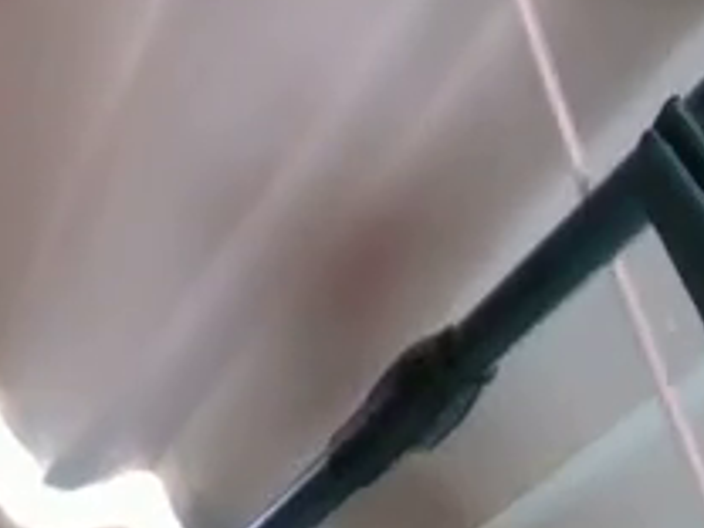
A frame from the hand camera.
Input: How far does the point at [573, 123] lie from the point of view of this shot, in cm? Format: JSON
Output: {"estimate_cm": 65.0}
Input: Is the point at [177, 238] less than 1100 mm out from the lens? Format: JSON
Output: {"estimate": true}
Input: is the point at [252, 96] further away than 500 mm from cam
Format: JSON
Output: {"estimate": true}
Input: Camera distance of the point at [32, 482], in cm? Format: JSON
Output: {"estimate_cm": 106.8}
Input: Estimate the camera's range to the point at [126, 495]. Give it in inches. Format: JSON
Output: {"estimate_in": 42.6}
